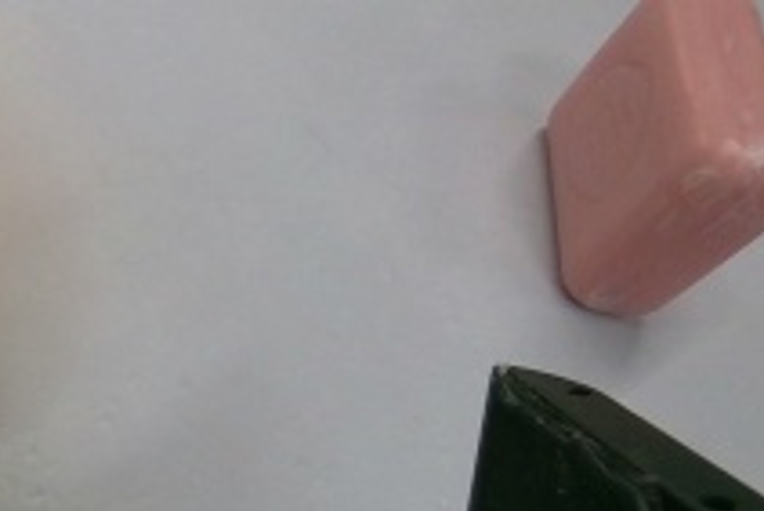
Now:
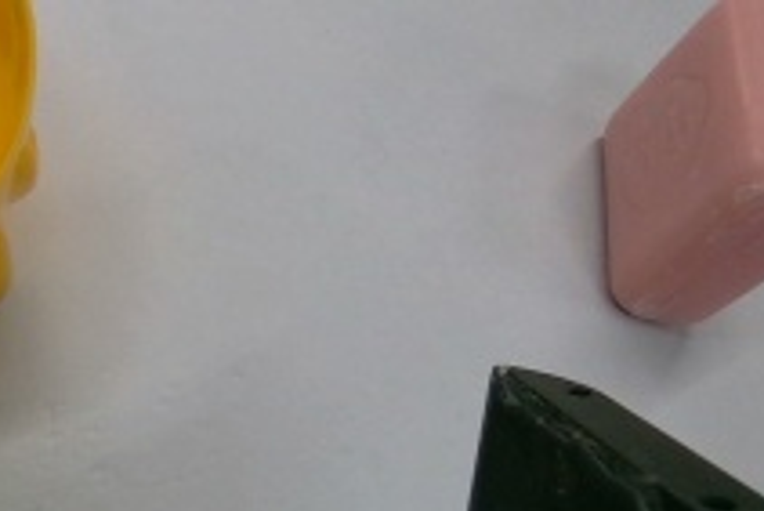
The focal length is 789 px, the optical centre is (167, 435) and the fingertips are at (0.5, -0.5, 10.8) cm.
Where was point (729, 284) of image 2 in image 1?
[682, 272]
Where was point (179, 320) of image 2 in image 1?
[120, 331]
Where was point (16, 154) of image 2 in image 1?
out of view
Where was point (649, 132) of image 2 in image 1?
[594, 121]
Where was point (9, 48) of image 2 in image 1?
out of view
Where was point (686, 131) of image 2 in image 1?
[631, 118]
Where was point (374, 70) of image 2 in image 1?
[312, 66]
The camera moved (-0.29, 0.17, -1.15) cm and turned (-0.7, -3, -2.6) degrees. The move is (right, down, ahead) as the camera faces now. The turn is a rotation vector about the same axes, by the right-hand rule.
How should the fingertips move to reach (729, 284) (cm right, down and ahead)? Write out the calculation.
Match in image 1: (682, 272)
Lens distortion: small
Without the rotation = (682, 272) rotated by (0.7, 3, 2.6) degrees = (752, 281)
Disparity in x = 752 − 729 = 23 px
Pixels from centre = 752 − 167 = 585 px
Depth = (focal length × move right − pixels from centre × move ahead) / disparity = (789 × (-0.29) − 585 × (-1.15)) / 23 = (-228.81 − (-672.75)) / 23 = 443.94 / 23 = 19.3 cm
Right of the camera ≈ 13.9 cm
Down from the camera ≈ -3.7 cm
From the fingertips = (right, down, depth) − fingertips = (13.9, -3.7, 19.3) − (0.5, -0.5, 10.8) = (13.4, -3.2, 8.5) cm
If I closed now, would that point be between the fingertips? no
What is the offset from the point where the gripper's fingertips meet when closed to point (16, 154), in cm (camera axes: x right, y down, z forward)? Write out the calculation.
Match in image 1: out of view, so can't triangulate
Depth by eye ≈ 14.0 cm
Right of the camera = (x − centre x) × depth / focal length = (16 − 167) × 14.0 / 789 = -2.7 cm
Down from the camera = (y − centre y) × depth / focal length = (154 − 435) × 14.0 / 789 = -5.0 cm
From the fingertips = (right, down, depth) − fingertips = (-2.7, -5.0, 14.0) − (0.5, -0.5, 10.8) = (-3.2, -4.5, 3.2) cm
If I closed now, would that point be between the fingertips? no
